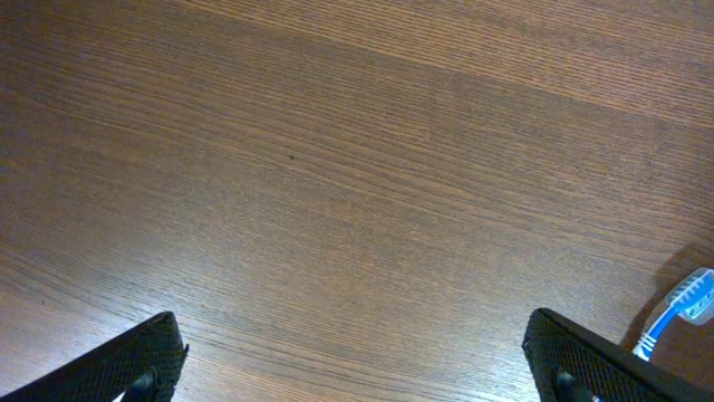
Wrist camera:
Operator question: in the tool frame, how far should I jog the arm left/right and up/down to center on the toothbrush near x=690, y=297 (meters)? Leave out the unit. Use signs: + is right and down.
(+0.232, +0.098)
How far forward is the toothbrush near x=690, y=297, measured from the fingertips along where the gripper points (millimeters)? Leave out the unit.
125
